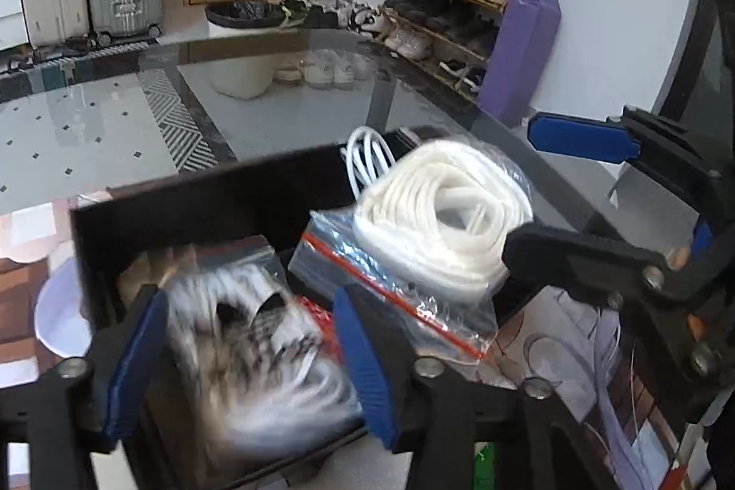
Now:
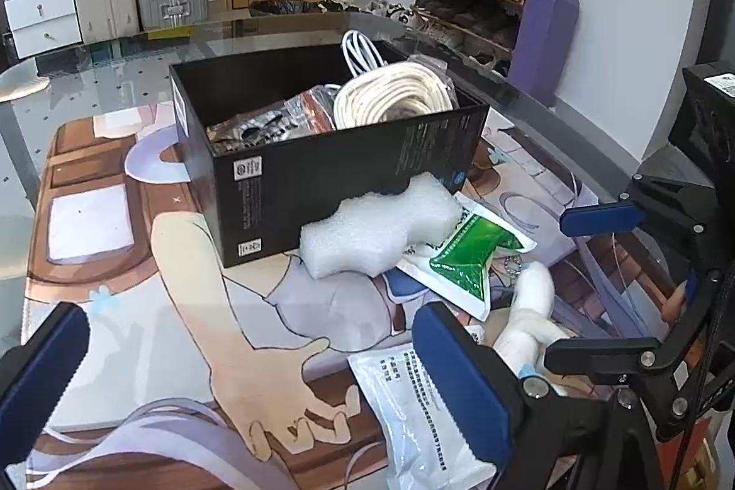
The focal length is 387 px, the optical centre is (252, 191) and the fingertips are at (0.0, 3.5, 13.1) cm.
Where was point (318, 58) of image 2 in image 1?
[308, 167]
